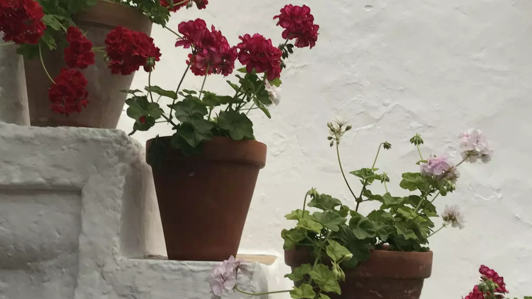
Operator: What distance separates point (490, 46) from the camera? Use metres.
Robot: 2.1 m.
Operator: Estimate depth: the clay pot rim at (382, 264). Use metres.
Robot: 1.2 m.
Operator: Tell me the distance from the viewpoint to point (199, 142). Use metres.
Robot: 1.3 m.
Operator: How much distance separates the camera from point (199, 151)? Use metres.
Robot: 1.3 m.
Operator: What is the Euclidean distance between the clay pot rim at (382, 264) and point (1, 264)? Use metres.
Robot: 0.6 m.
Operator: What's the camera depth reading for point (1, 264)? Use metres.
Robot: 1.3 m.
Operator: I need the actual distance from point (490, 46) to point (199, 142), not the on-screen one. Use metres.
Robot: 1.1 m.
